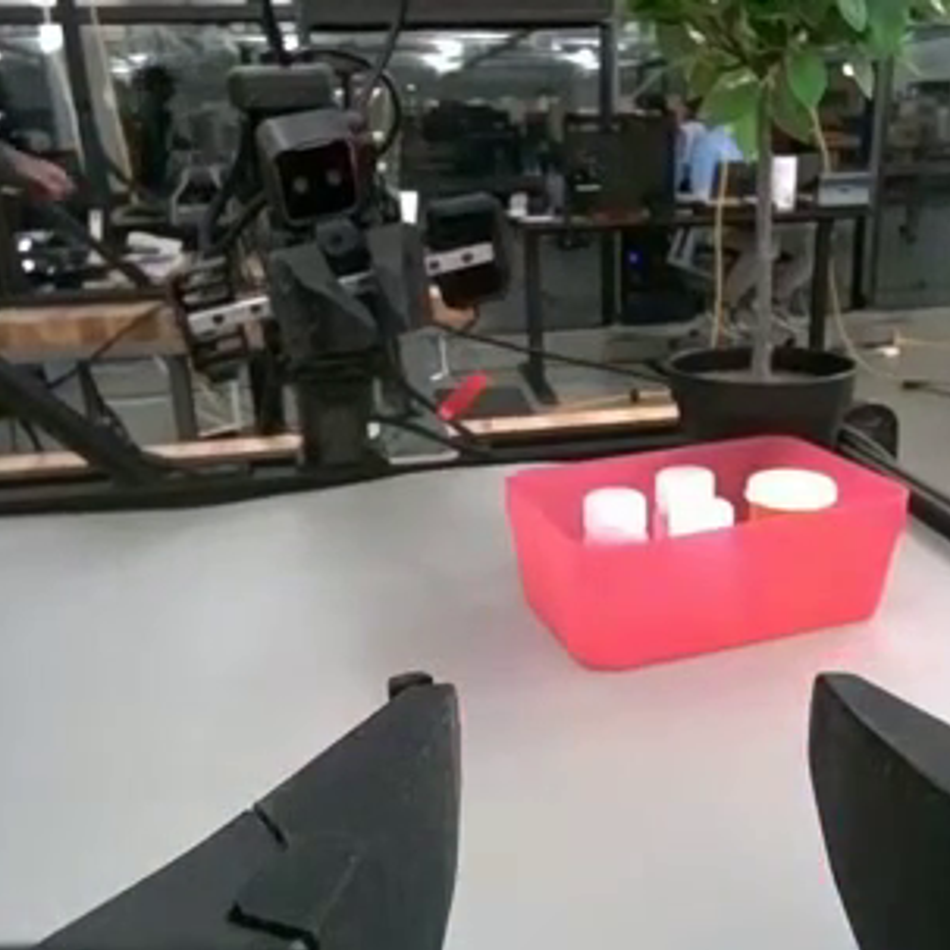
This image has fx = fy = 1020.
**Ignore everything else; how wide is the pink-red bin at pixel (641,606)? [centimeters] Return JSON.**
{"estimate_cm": 19.2}

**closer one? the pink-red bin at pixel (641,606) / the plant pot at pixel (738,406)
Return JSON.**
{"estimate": "pink-red bin"}

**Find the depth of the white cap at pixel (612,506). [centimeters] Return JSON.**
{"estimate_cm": 51.8}

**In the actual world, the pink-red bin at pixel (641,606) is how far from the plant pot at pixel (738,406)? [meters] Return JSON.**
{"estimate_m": 0.185}

